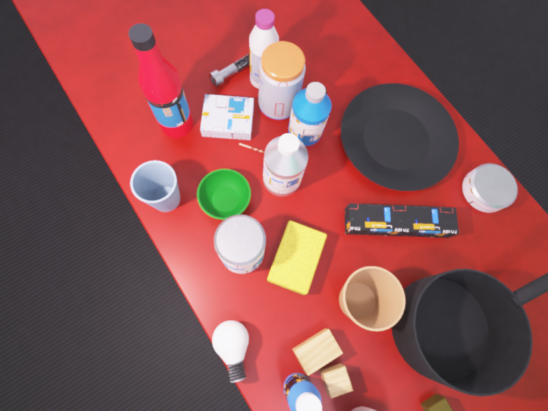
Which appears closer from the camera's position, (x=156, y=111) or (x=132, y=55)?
(x=156, y=111)

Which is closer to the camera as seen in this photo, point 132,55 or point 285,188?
point 285,188

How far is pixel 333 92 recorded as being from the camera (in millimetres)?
727

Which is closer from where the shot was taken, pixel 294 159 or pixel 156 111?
pixel 294 159

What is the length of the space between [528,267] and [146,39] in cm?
70.8

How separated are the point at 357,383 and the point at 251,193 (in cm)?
35.4

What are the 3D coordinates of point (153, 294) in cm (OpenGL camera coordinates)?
(-40.8, -29.9, -124.0)

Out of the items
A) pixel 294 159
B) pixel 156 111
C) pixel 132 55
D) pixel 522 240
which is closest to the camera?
pixel 294 159

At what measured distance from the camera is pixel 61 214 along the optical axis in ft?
4.271

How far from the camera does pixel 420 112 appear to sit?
71.4 centimetres

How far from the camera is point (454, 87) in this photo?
5.059 feet

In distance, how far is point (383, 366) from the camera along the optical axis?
23.02 inches

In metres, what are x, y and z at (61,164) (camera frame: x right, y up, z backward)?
(-0.784, 0.153, -1.356)

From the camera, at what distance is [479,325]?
607mm

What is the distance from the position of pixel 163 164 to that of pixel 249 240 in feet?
0.612

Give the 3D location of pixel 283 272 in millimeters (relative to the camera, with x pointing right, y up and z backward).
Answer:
(15, -106, -585)

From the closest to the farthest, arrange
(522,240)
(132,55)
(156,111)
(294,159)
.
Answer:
(294,159) → (156,111) → (522,240) → (132,55)

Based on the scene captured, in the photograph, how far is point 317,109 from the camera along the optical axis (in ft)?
1.940

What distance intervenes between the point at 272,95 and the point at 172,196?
23.9 cm

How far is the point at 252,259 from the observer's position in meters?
0.514

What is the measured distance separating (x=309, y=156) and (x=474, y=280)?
34.1cm

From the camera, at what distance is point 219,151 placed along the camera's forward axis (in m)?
0.677

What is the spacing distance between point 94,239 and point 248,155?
0.863m
